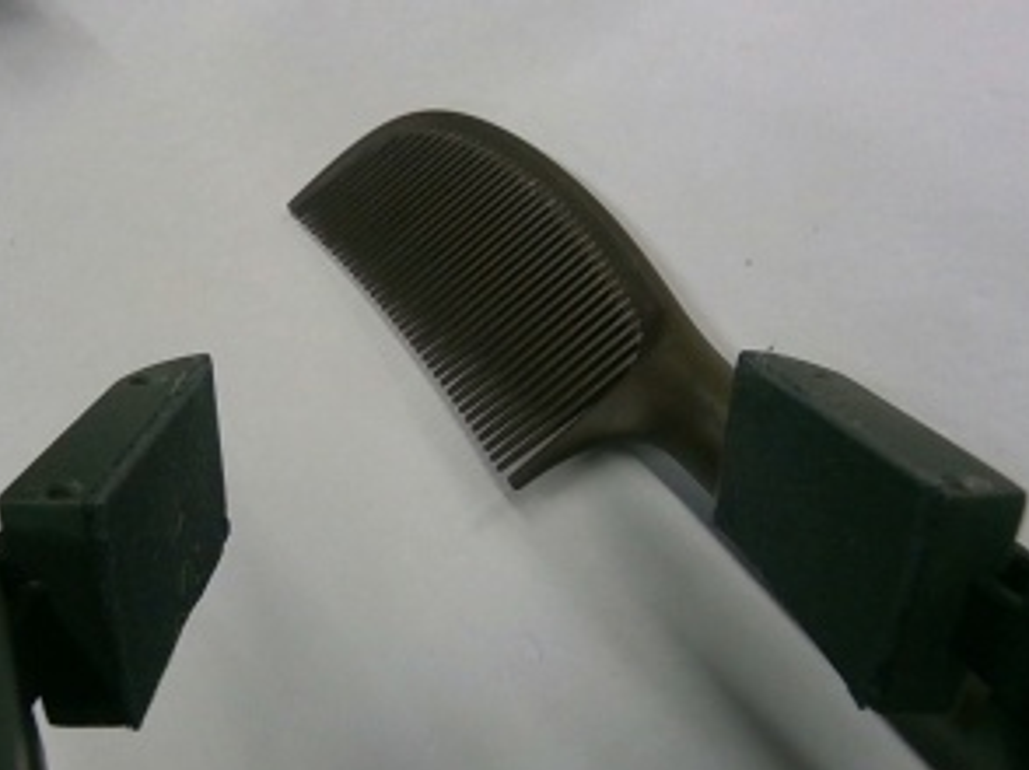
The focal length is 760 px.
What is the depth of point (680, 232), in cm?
16.4
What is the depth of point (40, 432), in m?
0.198
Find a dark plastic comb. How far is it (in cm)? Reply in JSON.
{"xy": [505, 271], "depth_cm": 16.6}
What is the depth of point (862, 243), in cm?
15.0
